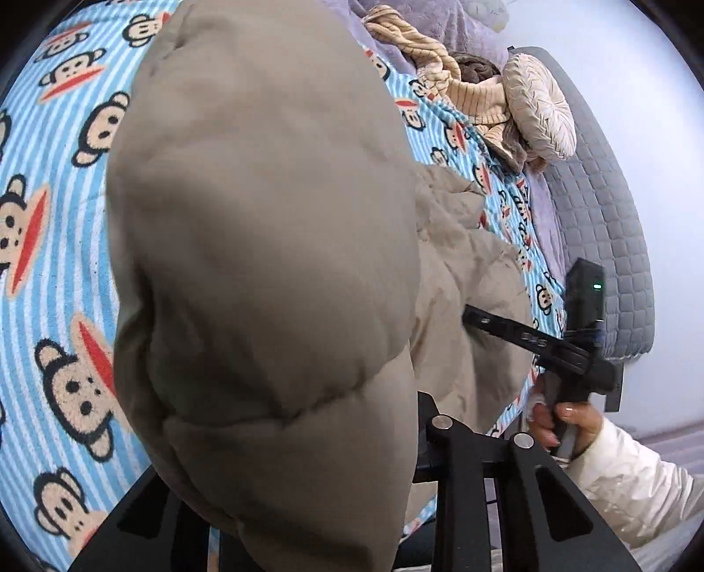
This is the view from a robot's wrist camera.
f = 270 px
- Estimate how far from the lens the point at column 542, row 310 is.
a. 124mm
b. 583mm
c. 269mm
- b.
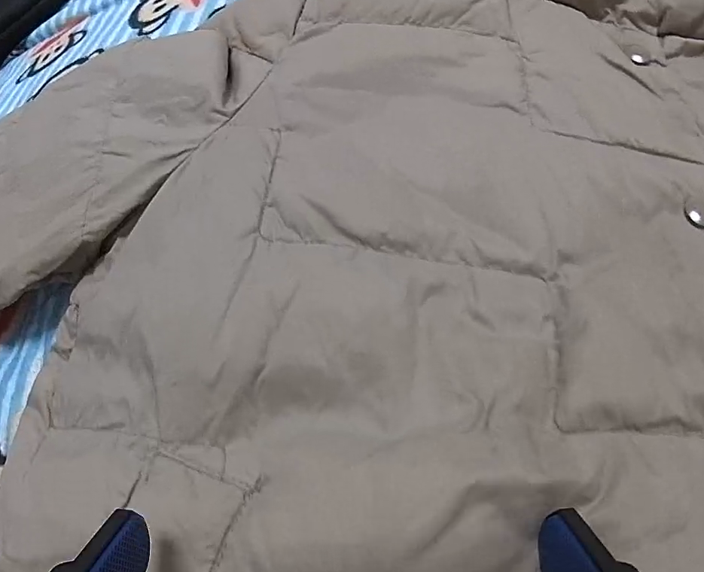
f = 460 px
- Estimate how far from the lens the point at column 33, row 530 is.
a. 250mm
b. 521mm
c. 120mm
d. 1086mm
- c.
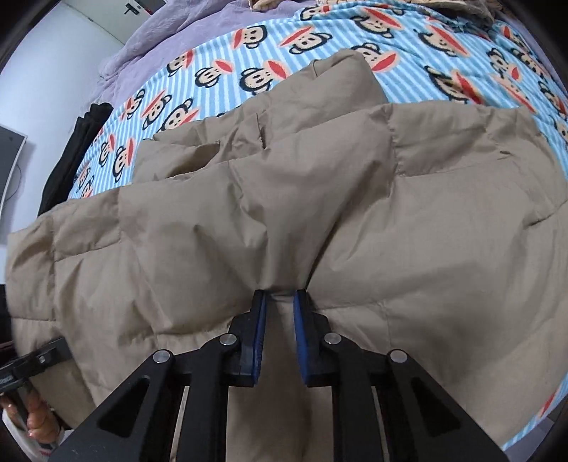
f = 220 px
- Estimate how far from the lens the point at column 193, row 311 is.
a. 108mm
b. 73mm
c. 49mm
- a.
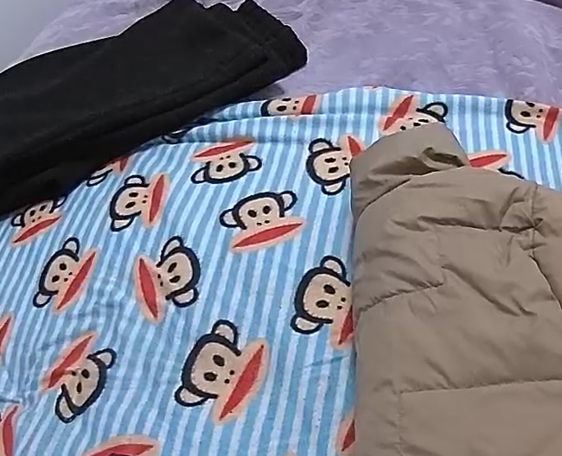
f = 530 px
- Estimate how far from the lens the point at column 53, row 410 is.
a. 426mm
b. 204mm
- a.
